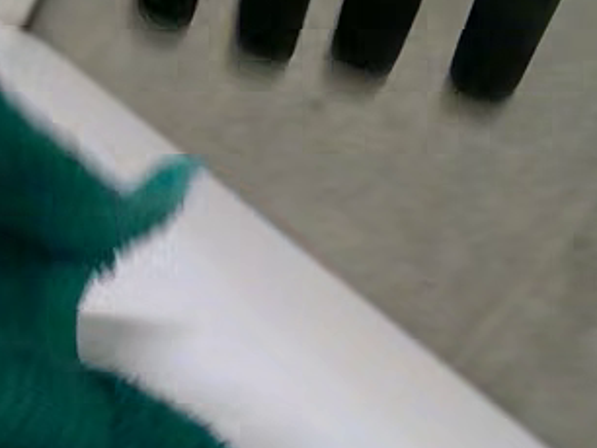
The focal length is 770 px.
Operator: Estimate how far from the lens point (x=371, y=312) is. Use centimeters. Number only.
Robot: 56.8
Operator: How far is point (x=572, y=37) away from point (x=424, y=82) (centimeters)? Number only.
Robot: 10.1
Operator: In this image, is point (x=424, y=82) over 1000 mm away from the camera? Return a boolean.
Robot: false
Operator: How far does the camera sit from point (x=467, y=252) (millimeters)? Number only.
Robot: 562
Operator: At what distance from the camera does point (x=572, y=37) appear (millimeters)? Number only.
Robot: 545
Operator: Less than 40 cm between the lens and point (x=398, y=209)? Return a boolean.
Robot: false
